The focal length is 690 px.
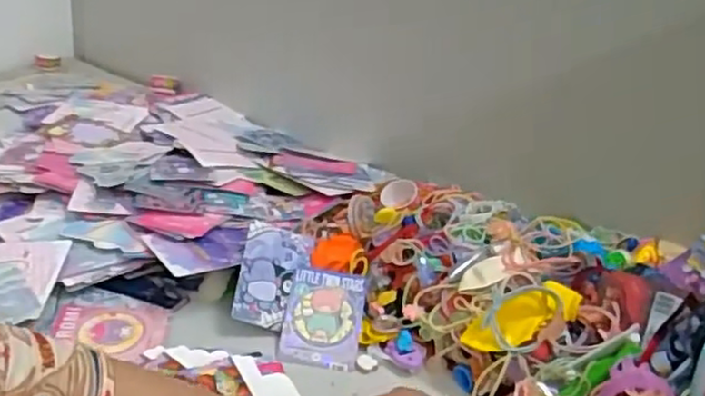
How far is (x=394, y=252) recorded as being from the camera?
2.018 feet

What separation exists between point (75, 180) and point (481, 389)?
0.427 meters

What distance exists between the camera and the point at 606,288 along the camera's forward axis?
0.547 m

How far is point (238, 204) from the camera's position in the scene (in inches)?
26.41

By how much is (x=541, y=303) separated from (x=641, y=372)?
0.087 metres

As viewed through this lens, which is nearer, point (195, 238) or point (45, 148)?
point (195, 238)

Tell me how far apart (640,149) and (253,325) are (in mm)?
420

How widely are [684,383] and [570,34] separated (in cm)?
30.8

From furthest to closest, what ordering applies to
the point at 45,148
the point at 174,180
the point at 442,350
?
the point at 45,148, the point at 174,180, the point at 442,350

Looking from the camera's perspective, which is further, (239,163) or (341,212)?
(239,163)

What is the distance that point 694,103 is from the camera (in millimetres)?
664

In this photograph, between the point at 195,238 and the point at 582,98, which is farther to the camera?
the point at 582,98

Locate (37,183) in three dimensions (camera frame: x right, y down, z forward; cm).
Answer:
(-30.6, -1.5, 67.5)

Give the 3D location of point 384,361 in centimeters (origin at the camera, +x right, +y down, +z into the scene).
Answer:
(2.5, 12.9, 54.8)

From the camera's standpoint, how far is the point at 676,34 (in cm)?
62.3

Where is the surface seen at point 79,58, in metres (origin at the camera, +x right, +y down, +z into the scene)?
(-0.423, -0.216, 1.077)

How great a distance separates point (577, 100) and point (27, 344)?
1.778 ft

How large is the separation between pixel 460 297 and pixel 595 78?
25.9 cm

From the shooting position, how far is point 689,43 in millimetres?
630

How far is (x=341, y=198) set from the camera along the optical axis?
2.278 feet

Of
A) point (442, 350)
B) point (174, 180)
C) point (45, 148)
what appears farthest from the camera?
point (45, 148)

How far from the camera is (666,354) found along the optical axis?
1.521 ft

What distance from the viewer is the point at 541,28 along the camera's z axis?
60.4 cm
